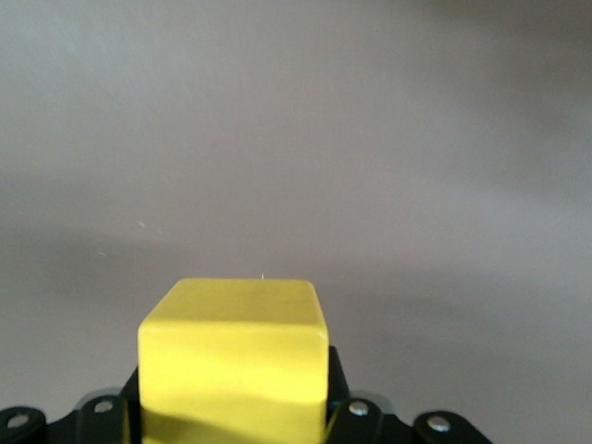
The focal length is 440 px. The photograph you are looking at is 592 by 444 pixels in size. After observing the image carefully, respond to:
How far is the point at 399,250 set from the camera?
0.308 metres

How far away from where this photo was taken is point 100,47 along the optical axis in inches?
10.88

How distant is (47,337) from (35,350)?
1.3 cm

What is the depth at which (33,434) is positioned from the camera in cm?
10.2

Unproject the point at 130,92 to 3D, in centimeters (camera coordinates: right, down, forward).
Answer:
(-10.9, -8.6, 28.2)

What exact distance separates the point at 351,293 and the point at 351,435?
207 millimetres

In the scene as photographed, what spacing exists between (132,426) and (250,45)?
237mm

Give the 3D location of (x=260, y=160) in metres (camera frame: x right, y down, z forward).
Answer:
(-0.024, -0.041, 0.294)

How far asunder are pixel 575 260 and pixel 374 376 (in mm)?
163

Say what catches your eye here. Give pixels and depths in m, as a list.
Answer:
- yellow block (231, 367): 0.114 m

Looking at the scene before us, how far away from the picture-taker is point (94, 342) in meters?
0.308

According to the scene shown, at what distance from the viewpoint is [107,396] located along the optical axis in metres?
0.119

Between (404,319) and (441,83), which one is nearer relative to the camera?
(441,83)

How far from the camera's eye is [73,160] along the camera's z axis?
287 millimetres

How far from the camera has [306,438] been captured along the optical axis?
0.382ft

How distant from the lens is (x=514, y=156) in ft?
0.992

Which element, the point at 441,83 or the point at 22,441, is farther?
the point at 441,83

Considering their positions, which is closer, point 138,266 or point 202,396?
point 202,396
